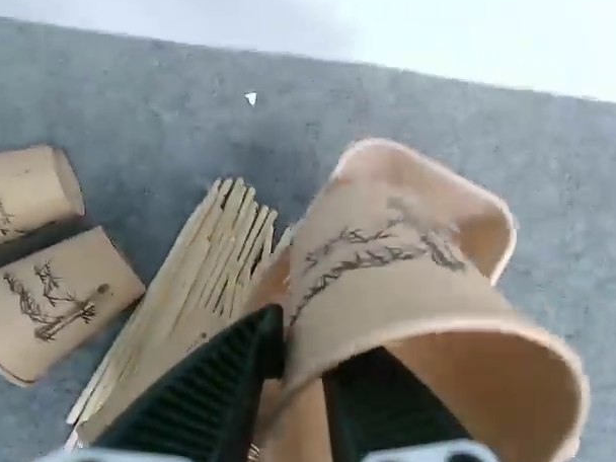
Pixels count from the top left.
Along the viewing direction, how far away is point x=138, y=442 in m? roughly 0.080 m
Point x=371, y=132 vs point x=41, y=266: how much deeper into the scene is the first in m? roughly 0.094 m
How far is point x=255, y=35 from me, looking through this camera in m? roughly 0.386 m
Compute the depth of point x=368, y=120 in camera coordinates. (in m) roughly 0.370 m
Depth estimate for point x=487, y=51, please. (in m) roughly 0.354 m
